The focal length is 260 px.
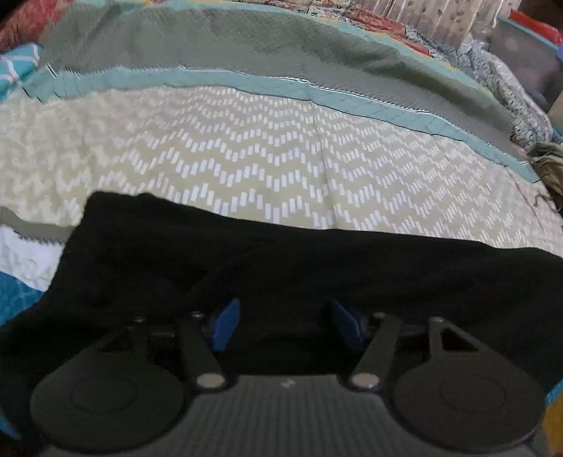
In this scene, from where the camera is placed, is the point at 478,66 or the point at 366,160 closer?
the point at 366,160

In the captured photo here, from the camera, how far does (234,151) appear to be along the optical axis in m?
0.230

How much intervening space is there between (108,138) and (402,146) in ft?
1.179

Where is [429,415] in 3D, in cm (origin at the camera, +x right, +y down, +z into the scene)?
(3.2, 4.0, 4.4)

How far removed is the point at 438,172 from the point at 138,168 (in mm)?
352

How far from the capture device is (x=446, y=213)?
0.845 ft

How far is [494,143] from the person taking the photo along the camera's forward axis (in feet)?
1.594

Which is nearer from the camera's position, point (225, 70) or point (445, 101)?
point (225, 70)

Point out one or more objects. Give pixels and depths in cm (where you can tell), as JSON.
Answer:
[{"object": "bed", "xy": [246, 165], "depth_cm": 22.3}, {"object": "black pants", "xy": [281, 267]}]

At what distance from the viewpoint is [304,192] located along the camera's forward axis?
0.223m

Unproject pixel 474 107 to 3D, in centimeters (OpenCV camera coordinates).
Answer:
(50.4, -36.8, 51.3)

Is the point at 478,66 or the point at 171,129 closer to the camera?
the point at 171,129

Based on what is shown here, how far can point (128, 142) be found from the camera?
0.663ft

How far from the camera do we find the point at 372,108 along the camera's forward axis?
1.250 feet

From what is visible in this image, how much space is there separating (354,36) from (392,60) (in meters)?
0.103

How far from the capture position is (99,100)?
0.785 feet

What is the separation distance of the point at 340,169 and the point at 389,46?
459 millimetres

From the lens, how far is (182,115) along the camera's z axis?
247 millimetres
